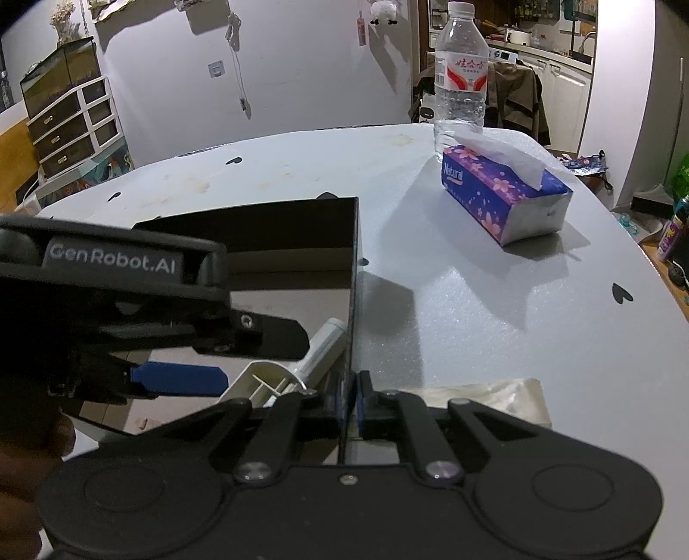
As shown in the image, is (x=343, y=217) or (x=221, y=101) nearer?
(x=343, y=217)

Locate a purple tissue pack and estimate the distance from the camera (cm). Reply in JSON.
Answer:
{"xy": [504, 190], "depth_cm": 24.3}

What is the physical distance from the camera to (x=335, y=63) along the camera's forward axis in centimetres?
85.1

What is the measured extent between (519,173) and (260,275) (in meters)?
0.25

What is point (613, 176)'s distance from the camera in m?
1.09

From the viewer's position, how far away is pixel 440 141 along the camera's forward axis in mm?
375

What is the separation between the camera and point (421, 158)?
405 millimetres

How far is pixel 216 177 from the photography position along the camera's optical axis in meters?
0.43

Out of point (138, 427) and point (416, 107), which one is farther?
point (416, 107)

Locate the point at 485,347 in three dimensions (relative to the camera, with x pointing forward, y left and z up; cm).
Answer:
(20.4, -9.2, -3.3)

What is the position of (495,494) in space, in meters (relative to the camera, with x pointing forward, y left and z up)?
(0.044, -0.025, -0.034)

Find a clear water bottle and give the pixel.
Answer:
(461, 73)

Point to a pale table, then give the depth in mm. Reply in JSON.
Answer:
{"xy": [474, 302], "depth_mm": 232}

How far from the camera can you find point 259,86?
0.90 m

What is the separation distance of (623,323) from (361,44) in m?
1.06

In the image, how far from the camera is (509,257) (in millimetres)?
262

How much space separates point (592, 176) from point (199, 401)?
5.650 ft

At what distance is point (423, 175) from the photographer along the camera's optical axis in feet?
1.22

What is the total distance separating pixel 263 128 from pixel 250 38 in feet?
1.14

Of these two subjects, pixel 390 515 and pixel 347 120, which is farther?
pixel 347 120
